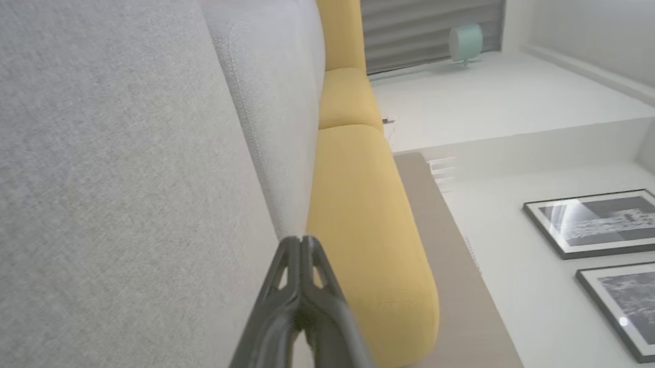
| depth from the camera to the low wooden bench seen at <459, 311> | 103.7cm |
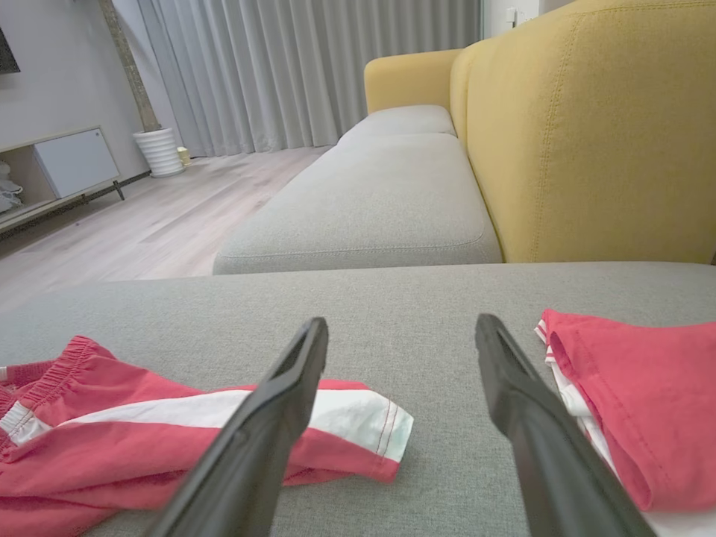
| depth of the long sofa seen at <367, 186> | 87.2cm |
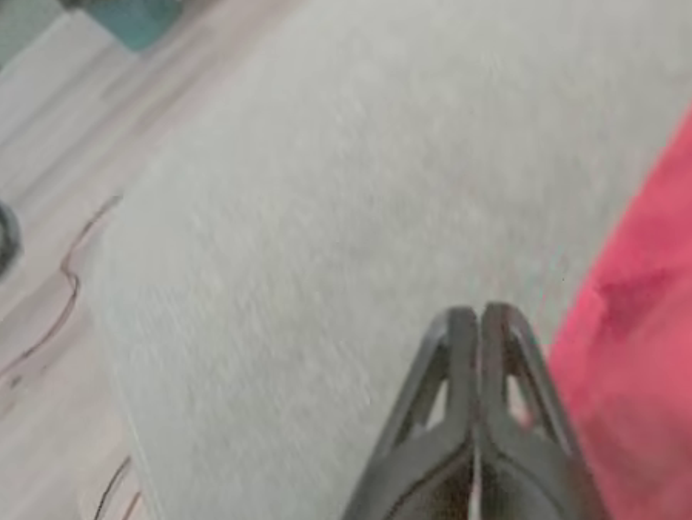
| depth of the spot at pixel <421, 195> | 24.9cm |
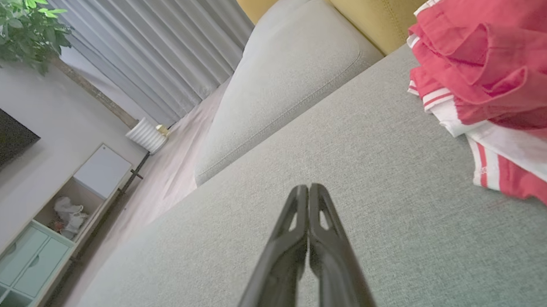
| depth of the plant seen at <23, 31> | 289.6cm |
